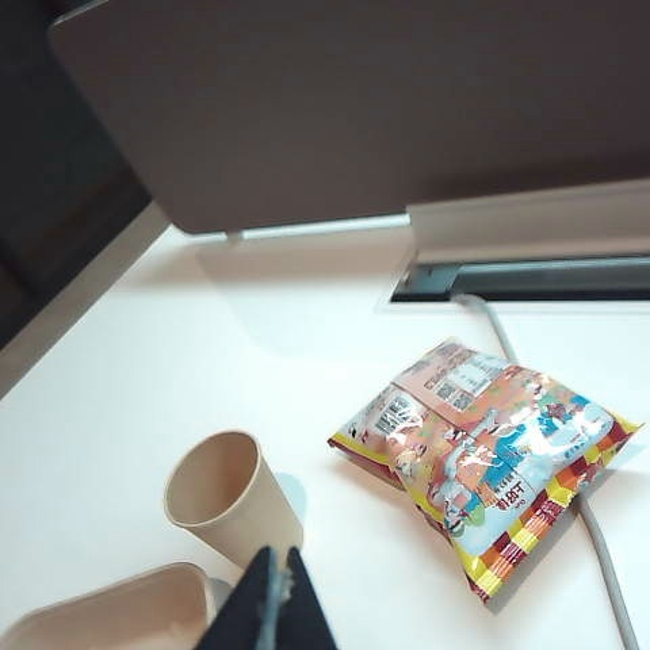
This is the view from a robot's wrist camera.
Input: In mm, what are the coordinates of the paper cup in a camera-aligned frame (x right, y down, z forward) whose origin is the gripper's fingertip point?
Output: (-75, 87, 358)
